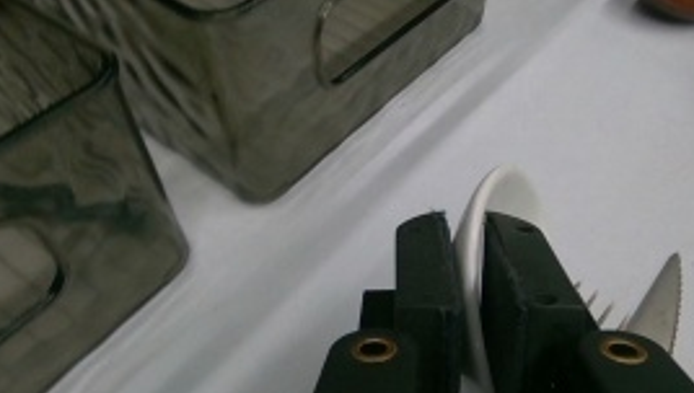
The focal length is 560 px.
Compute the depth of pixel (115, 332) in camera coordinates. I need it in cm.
About 17.4 cm.
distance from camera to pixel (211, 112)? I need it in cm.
About 17.3 cm.
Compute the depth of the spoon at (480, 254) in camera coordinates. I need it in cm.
About 9.8 cm.
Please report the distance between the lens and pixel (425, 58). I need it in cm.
About 23.6 cm.
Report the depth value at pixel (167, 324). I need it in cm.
About 17.5 cm.
